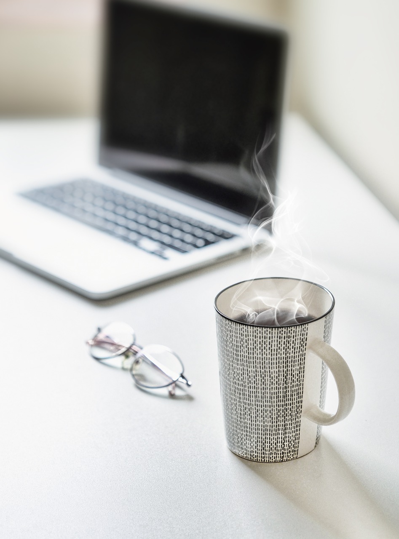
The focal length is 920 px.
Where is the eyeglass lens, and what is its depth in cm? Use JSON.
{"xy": [156, 367], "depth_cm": 78.8}
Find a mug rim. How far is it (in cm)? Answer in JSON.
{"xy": [275, 326], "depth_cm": 63.7}
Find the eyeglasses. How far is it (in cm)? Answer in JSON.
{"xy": [138, 357], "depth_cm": 80.1}
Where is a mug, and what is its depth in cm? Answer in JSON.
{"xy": [277, 369], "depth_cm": 64.9}
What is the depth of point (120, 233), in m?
1.049
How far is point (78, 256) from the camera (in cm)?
98.9
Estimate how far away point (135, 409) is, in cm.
74.7
